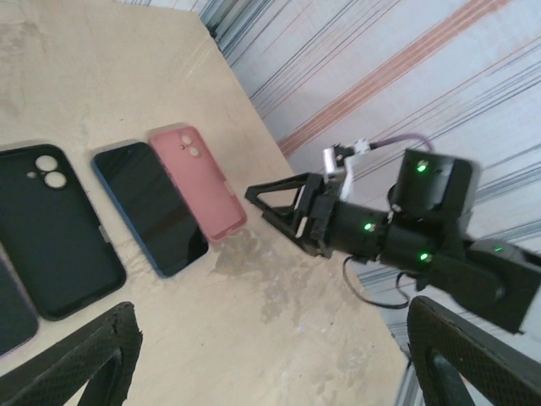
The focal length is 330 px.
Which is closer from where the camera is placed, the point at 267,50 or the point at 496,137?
the point at 496,137

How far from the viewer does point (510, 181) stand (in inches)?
18.01

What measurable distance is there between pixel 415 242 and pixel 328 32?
1.243 ft

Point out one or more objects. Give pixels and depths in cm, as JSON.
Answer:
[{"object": "case", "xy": [197, 180], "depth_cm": 41.8}]

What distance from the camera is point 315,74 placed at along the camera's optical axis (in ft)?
1.82

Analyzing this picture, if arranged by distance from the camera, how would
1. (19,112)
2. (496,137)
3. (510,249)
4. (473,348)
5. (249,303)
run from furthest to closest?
(496,137)
(249,303)
(19,112)
(510,249)
(473,348)

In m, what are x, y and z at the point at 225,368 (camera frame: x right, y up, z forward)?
(-0.044, -0.174, 0.341)

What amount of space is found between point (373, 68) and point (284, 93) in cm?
16.3

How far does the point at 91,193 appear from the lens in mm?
323

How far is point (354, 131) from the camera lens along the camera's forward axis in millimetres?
554

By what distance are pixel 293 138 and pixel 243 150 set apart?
15.4 centimetres

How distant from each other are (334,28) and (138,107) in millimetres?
327

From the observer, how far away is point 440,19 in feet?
1.44

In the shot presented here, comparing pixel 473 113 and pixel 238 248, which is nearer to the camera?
pixel 238 248

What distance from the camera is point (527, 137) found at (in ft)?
1.41

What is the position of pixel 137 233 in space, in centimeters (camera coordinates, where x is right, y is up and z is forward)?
(-13.0, -3.2, 32.9)

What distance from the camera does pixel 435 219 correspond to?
303 mm

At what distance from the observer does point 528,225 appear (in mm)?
463
